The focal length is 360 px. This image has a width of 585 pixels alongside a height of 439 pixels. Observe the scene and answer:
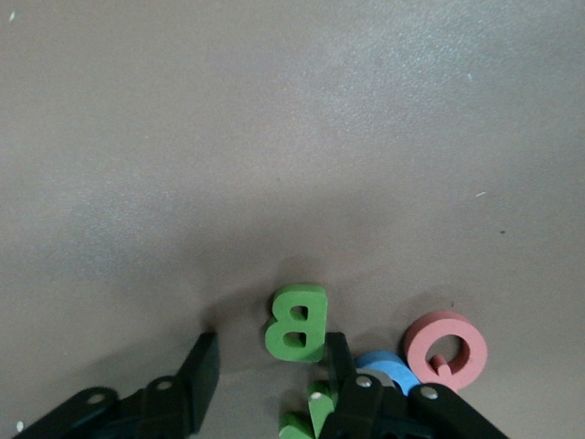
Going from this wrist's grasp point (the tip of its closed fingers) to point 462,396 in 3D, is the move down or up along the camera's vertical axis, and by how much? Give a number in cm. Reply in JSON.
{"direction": "down", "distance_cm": 1.9}

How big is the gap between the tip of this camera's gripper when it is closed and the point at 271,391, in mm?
18

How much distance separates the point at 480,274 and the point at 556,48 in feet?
0.302

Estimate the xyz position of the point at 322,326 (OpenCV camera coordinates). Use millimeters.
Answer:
(12, 44, 147)

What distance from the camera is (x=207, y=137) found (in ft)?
0.466

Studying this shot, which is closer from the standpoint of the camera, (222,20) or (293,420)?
(222,20)

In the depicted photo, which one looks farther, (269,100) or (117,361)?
(117,361)

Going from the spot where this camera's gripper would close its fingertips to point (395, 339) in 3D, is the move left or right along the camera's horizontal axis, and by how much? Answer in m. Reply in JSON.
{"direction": "right", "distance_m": 0.055}

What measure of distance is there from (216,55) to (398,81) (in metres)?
0.072

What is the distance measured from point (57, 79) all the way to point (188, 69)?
0.175 ft

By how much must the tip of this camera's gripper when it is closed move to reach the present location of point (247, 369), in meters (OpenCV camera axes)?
(-0.010, 0.007, -0.005)

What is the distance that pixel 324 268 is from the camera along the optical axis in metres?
0.150

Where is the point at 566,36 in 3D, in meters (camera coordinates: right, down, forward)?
(0.102, -0.070, 0.132)

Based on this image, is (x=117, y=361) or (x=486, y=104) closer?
(x=486, y=104)

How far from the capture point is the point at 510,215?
144 mm

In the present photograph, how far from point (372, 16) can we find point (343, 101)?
0.108 feet

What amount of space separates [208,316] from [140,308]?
31 mm

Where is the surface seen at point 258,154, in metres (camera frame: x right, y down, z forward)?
(-0.015, -0.027, 0.142)

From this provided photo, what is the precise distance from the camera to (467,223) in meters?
0.145

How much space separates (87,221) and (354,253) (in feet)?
0.373

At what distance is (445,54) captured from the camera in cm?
13.5

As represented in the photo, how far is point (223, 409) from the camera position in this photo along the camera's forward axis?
0.532ft

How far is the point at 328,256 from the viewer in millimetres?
149

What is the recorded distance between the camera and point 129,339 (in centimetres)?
15.8

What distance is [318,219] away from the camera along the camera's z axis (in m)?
0.146
